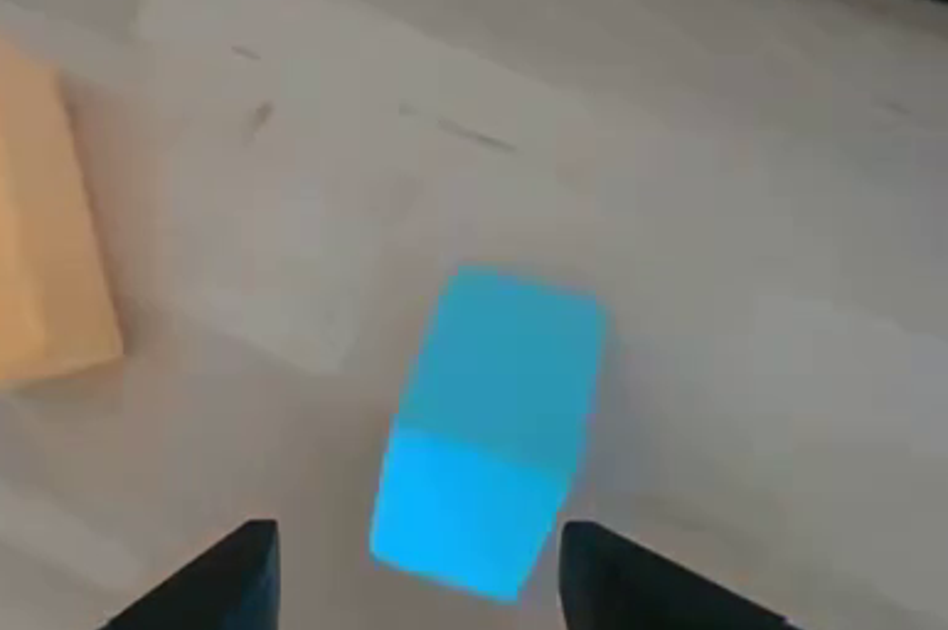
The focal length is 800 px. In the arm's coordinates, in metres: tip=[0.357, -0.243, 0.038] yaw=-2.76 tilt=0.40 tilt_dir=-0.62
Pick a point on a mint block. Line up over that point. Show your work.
Mint block: pixel (483, 461)
Going straight down, the gripper lands at: (445, 541)
Gap right in the picture: about 0.005 m
Gap up in the picture: about 0.012 m
Picture right, in the arm's axes = (cos(yaw), sin(yaw)) = (cos(-2.76), sin(-2.76)) = (-0.928, -0.372)
Picture up, in the arm's axes = (-sin(yaw), cos(yaw)) = (0.372, -0.928)
Move = gap right * picture right + gap up * picture up = 0.005 * (-0.928, -0.372) + 0.012 * (0.372, -0.928) = (0.000, -0.013) m
New position = tip + move = (0.357, -0.243) + (0.000, -0.013) = (0.357, -0.256) m
Distance to move = sqrt(0.000^2 + (-0.013)^2) = 0.013 m
Already lined up (within 0.02 m)? 0.013 < 0.02, so yes
